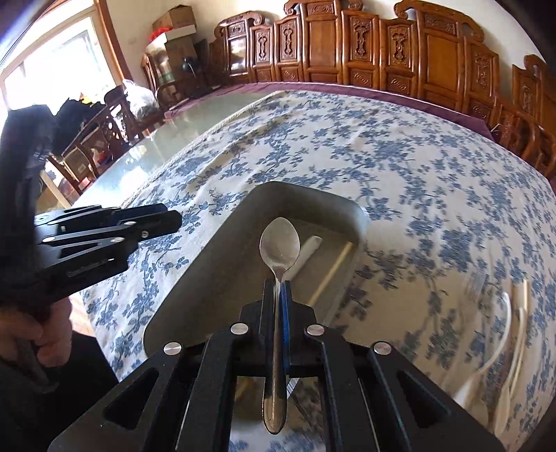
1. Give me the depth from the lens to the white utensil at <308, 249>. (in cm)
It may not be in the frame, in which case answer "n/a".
about 22.6 cm
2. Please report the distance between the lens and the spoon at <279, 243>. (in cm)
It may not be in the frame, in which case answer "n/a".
about 15.7 cm
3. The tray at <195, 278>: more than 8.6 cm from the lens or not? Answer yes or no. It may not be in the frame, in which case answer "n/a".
yes
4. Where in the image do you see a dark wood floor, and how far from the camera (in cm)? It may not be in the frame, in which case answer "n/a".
n/a
